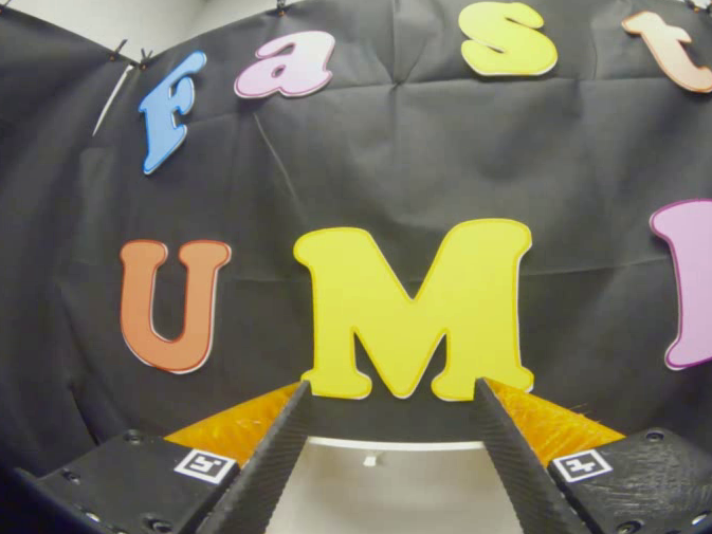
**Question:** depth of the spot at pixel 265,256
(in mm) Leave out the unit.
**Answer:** 543

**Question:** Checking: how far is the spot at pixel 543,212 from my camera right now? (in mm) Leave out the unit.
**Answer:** 424

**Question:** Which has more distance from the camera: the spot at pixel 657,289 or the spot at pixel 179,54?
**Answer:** spot at pixel 179,54

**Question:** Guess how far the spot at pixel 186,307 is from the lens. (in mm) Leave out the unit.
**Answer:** 576

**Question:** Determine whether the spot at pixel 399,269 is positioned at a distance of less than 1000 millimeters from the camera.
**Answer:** Yes

